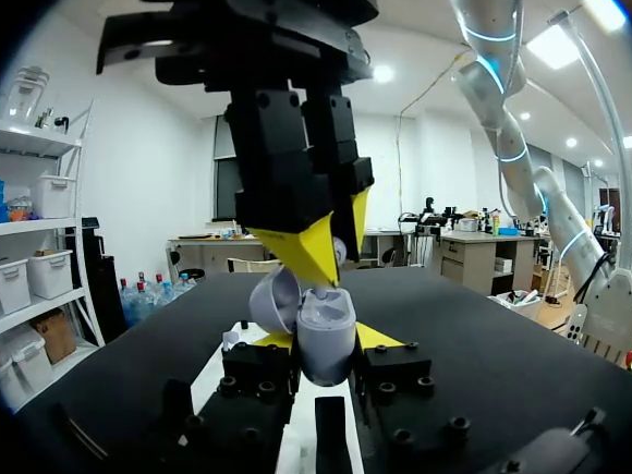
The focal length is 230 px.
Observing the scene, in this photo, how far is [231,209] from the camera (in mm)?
3004

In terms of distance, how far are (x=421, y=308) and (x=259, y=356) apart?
0.376m

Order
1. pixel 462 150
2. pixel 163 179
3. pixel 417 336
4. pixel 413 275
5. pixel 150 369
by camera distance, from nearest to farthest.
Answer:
pixel 150 369 → pixel 417 336 → pixel 413 275 → pixel 163 179 → pixel 462 150

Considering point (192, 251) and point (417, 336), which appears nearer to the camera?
point (417, 336)

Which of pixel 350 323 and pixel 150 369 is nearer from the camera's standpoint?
pixel 350 323

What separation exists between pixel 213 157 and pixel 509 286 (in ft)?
12.750

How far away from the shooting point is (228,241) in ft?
7.434

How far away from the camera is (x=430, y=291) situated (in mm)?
459

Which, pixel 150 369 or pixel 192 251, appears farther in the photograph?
pixel 192 251

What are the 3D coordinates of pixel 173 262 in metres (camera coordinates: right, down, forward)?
(-1.554, 0.270, 2.152)

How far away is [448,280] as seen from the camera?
515 mm

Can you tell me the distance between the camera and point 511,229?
1756 mm

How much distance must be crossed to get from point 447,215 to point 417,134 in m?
1.620

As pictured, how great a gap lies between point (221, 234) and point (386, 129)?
8.300 feet

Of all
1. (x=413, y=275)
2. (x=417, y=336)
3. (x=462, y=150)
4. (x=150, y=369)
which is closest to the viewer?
(x=150, y=369)

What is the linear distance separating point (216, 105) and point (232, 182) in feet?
3.694

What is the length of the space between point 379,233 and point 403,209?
0.692 metres

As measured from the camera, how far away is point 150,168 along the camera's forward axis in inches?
76.11

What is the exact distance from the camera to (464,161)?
2565 millimetres

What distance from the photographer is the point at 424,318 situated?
1.101 feet

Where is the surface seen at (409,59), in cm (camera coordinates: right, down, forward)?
(88.3, -173.7, 159.8)

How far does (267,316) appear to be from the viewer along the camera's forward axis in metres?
0.097

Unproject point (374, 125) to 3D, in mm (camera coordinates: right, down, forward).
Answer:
(788, -1530, 2821)
